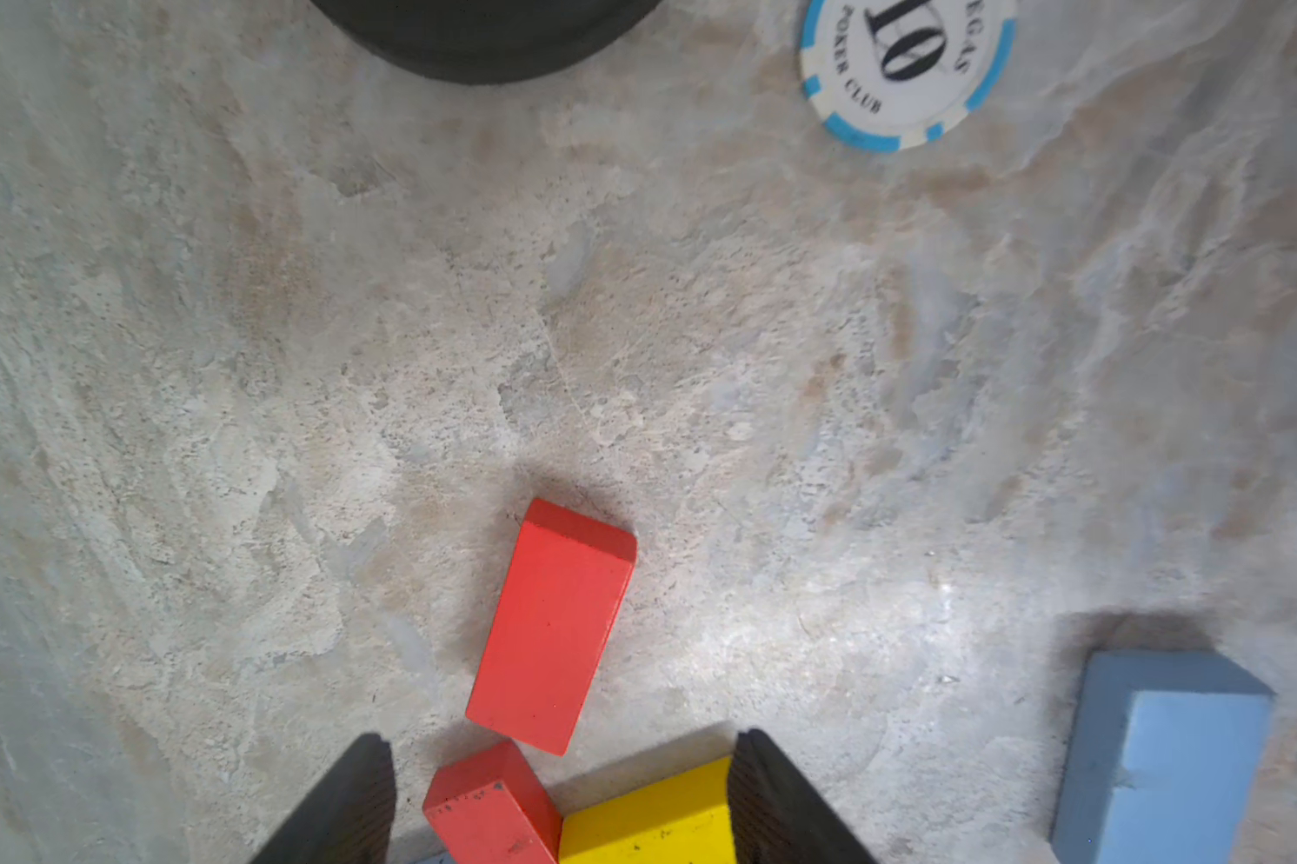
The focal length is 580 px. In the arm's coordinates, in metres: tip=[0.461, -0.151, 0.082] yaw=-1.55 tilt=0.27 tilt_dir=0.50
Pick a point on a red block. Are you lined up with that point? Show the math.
Red block: pixel (574, 555)
Going straight down, the gripper lands at: (590, 593)
Offset right in the picture ≈ -0.005 m
Offset up in the picture ≈ 0.008 m
Picture right, in the arm's axes = (cos(yaw), sin(yaw)) = (cos(-1.55), sin(-1.55)) = (0.021, -1.000)
Picture up, in the arm's axes = (-sin(yaw), cos(yaw)) = (1.000, 0.021)
Move = offset right × picture right + offset up × picture up = -0.005 × (0.021, -1.000) + 0.008 × (1.000, 0.021) = (0.008, 0.005) m
Goal = tip + move = (0.461, -0.151) + (0.008, 0.005) = (0.469, -0.146) m
Distance to move = √(0.008² + 0.005²) = 0.009 m
Lined up (within 0.02 m)? 0.009 < 0.02, so yes
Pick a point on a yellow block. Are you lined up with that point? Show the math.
Yellow block: pixel (649, 845)
Going straight down, the gripper lands at: (590, 593)
Offset right in the picture ≈ 0.015 m
Offset up in the picture ≈ -0.072 m
Picture right, in the arm's axes = (cos(yaw), sin(yaw)) = (cos(-1.55), sin(-1.55)) = (0.021, -1.000)
Picture up, in the arm's axes = (-sin(yaw), cos(yaw)) = (1.000, 0.021)
Move = offset right × picture right + offset up × picture up = 0.015 × (0.021, -1.000) + (-0.072) × (1.000, 0.021) = (-0.072, -0.017) m
Goal = tip + move = (0.461, -0.151) + (-0.072, -0.017) = (0.389, -0.168) m
Distance to move = √((-0.072)² + (-0.017)²) = 0.074 m
Lined up (within 0.02 m)? 0.074 ≥ 0.02, so no
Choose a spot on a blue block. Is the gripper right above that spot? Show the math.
Blue block: pixel (1176, 711)
Going straight down, the gripper lands at: (590, 593)
Offset right in the picture ≈ 0.133 m
Offset up in the picture ≈ -0.020 m
Picture right, in the arm's axes = (cos(yaw), sin(yaw)) = (cos(-1.55), sin(-1.55)) = (0.021, -1.000)
Picture up, in the arm's axes = (-sin(yaw), cos(yaw)) = (1.000, 0.021)
Move = offset right × picture right + offset up × picture up = 0.133 × (0.021, -1.000) + (-0.020) × (1.000, 0.021) = (-0.017, -0.133) m
Goal = tip + move = (0.461, -0.151) + (-0.017, -0.133) = (0.444, -0.284) m
Distance to move = √((-0.017)² + (-0.133)²) = 0.134 m
Lined up (within 0.02 m)? 0.134 ≥ 0.02, so no
